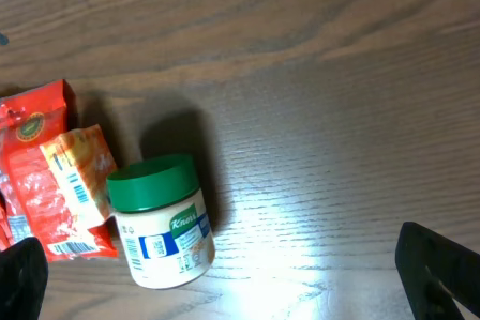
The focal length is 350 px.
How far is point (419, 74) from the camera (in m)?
0.230
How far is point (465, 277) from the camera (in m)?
0.069
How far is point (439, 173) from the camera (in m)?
0.238
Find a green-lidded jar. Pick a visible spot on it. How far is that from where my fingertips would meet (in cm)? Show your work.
Where the fingertips would meet: pixel (211, 260), depth ≈ 9.5 cm
Green-lidded jar: pixel (154, 187), depth ≈ 23.2 cm
Ahead = object depth - fingertip depth = 23.2 - 9.5 = 13.7 cm
Right of the fingertips ≈ -3.8 cm
Down from the fingertips ≈ 0.1 cm
Total distance = √(ahead² + right² + down²) = √(13.7² + (-3.8)² + 0.1²) = 14.2 cm
